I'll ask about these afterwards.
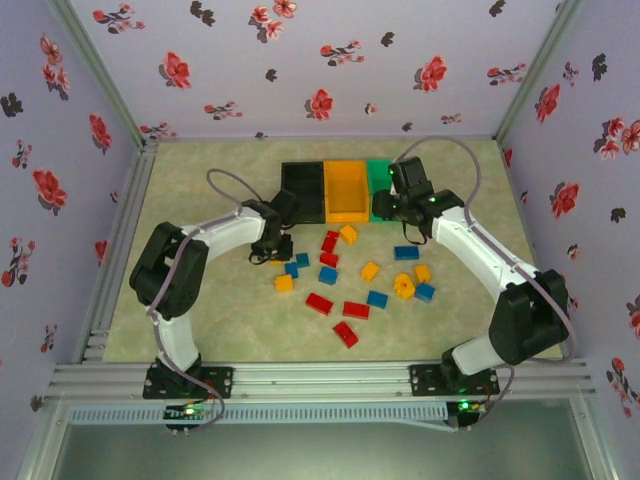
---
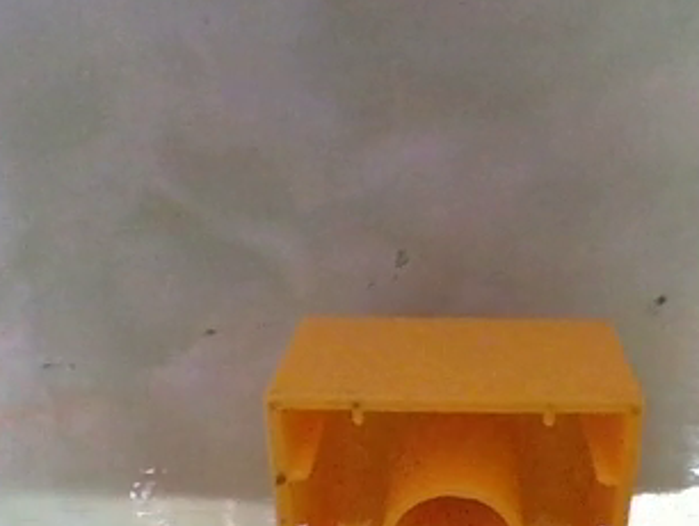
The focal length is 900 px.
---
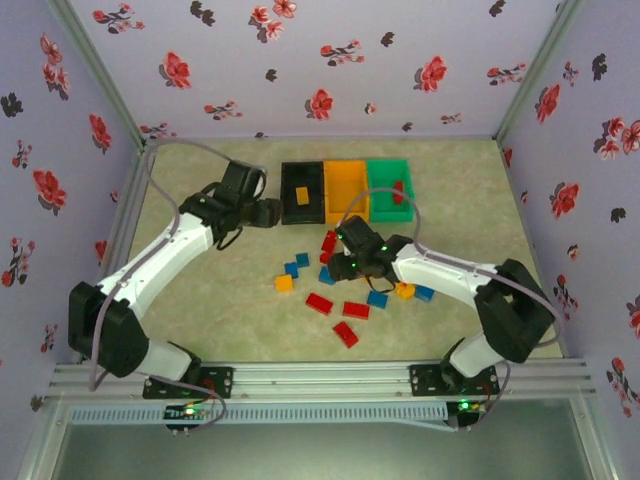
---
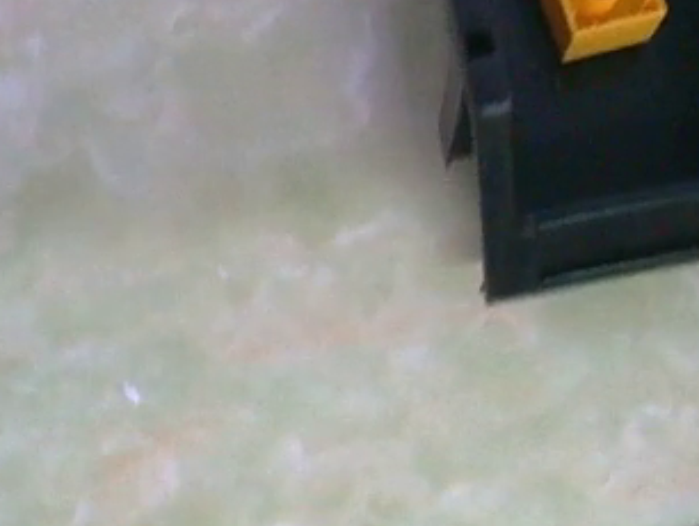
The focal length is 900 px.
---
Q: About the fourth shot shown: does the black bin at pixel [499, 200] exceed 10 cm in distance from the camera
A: yes
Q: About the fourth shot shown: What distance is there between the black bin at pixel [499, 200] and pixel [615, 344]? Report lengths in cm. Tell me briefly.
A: Roughly 7.8 cm.
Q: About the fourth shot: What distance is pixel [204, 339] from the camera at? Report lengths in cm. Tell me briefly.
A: 28.3 cm, roughly.
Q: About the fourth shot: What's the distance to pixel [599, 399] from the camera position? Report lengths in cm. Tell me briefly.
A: 27.5 cm or so.
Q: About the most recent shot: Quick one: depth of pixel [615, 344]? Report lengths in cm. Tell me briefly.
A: The depth is 27.9 cm.
